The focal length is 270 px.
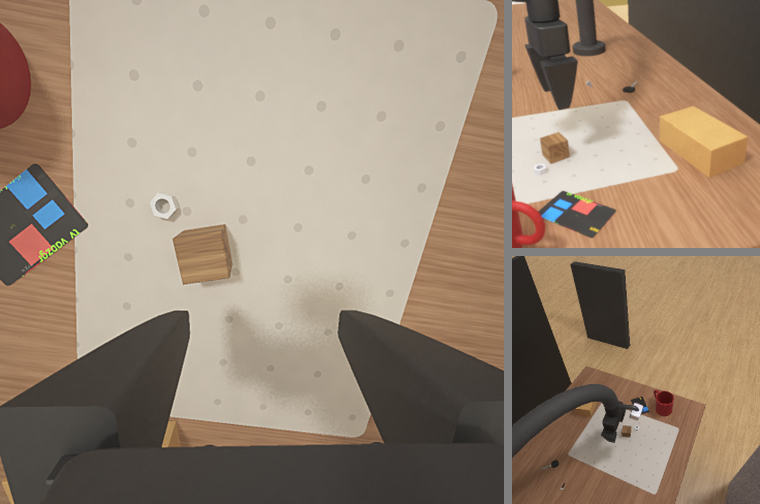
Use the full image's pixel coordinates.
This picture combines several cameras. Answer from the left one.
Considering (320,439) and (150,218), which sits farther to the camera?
(320,439)

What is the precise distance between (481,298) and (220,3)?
0.924ft

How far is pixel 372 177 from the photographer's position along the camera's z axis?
192 mm

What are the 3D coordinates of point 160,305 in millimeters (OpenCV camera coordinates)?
(-73, 43, 216)

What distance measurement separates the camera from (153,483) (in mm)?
45

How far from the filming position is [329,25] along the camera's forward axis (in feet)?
0.551

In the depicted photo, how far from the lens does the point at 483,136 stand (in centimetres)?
18.5

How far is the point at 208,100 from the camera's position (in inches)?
7.02

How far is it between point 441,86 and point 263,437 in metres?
0.312

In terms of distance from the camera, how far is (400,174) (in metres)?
0.191

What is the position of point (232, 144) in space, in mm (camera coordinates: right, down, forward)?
(-13, -74, 185)

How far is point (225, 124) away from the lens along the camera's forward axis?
182 mm

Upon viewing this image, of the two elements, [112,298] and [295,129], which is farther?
[112,298]

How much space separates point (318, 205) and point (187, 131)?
105 mm

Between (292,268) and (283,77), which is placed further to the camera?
(292,268)

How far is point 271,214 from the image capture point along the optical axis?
19.8cm

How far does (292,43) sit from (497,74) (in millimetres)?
135
